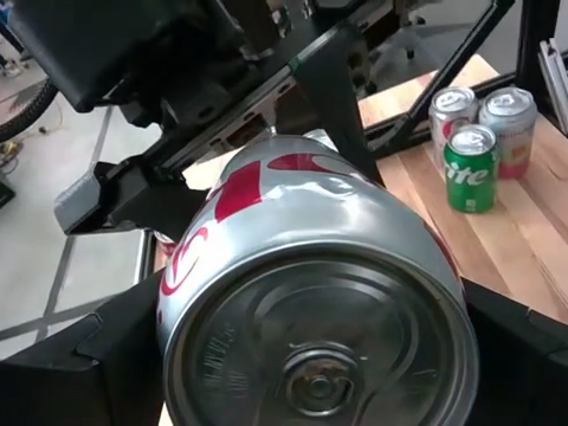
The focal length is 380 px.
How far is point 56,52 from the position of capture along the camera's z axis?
0.117 meters

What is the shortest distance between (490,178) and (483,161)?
0.036 m

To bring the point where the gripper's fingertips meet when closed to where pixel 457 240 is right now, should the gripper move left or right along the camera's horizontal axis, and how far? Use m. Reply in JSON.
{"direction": "right", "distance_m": 0.239}

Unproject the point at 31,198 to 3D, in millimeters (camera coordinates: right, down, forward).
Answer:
(-1969, -116, 2873)

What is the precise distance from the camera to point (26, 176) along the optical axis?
3.108 meters

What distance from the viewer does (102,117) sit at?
3276 mm

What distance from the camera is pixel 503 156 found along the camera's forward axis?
0.543 m

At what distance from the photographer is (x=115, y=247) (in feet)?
7.033

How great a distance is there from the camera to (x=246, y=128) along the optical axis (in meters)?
0.177

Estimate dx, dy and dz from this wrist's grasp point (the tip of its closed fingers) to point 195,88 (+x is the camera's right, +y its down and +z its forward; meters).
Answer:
(-0.041, -0.071, 0.047)

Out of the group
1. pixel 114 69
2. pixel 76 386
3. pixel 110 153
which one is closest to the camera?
pixel 76 386

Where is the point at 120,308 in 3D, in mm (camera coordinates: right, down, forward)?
(-33, 19, 74)

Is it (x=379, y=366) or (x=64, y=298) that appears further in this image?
(x=64, y=298)

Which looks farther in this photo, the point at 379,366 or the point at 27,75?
the point at 27,75

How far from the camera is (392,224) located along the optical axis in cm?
7.6

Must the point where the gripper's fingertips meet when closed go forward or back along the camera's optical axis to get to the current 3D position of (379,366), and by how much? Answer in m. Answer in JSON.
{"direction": "back", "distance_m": 0.034}

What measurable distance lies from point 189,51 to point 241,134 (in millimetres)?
44

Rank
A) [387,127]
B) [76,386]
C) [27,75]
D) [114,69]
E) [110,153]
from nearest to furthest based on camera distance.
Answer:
[76,386] → [114,69] → [387,127] → [110,153] → [27,75]

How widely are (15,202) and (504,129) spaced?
3394mm

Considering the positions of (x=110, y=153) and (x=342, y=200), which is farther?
(x=110, y=153)

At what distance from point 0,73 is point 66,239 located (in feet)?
13.004

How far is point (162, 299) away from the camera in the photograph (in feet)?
0.253

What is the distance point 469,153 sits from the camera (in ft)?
1.605

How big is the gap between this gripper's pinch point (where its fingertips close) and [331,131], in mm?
76

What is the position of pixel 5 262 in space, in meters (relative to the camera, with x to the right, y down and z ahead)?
(-1.877, 0.331, 2.466)

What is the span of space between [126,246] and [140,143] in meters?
0.944

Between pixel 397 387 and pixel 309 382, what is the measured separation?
18mm
